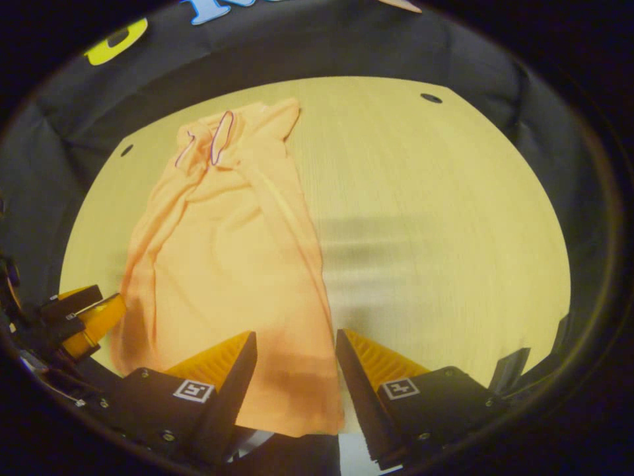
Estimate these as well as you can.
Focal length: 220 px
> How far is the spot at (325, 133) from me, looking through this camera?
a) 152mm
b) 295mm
b
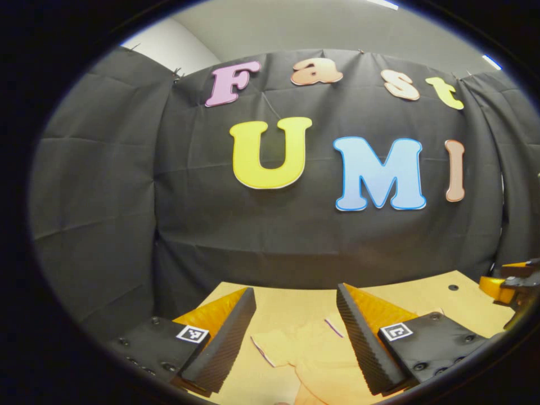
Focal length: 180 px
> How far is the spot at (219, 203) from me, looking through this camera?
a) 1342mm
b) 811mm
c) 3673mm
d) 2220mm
b
